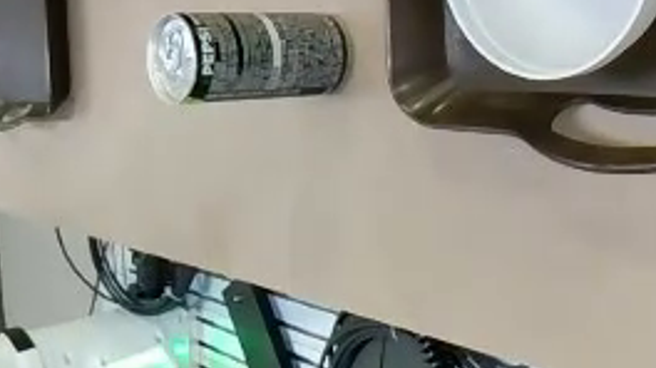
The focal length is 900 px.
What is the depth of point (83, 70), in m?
0.856
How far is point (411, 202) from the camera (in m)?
0.517
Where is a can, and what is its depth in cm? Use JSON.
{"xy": [202, 55], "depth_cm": 47.4}
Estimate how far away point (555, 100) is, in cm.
41.2
